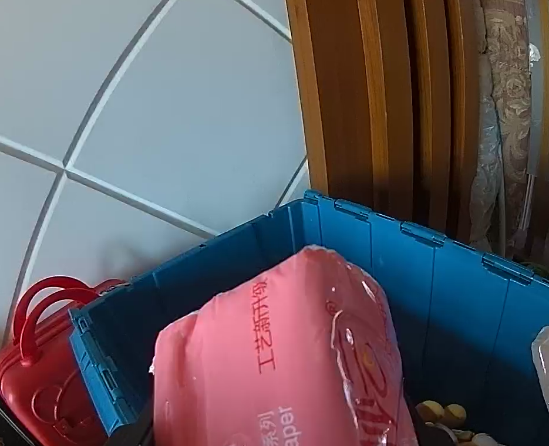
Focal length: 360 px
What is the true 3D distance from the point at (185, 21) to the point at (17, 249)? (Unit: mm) approx 477 mm
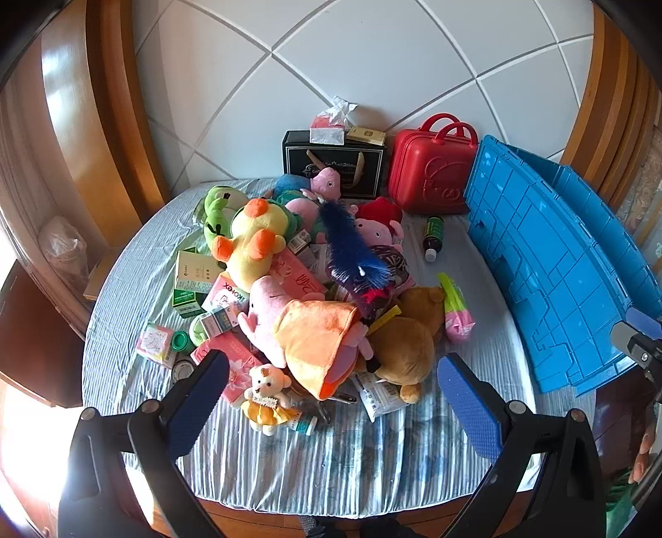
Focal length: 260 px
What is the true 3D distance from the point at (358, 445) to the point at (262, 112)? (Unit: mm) approx 886 mm
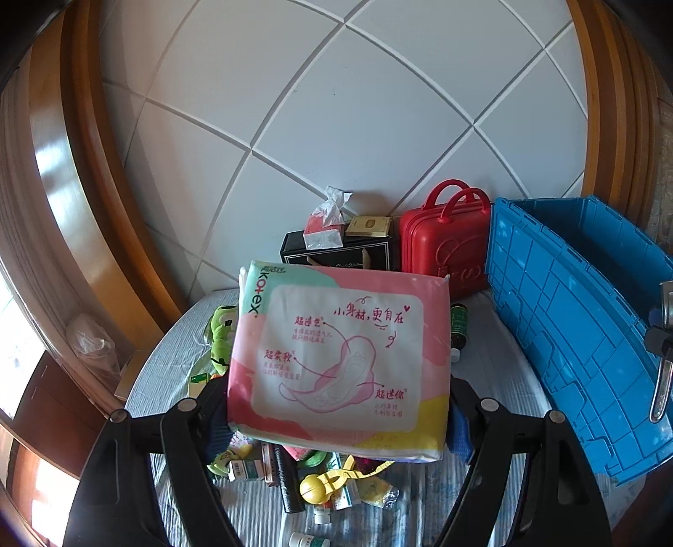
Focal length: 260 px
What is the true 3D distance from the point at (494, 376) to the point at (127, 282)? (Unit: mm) approx 1104 mm
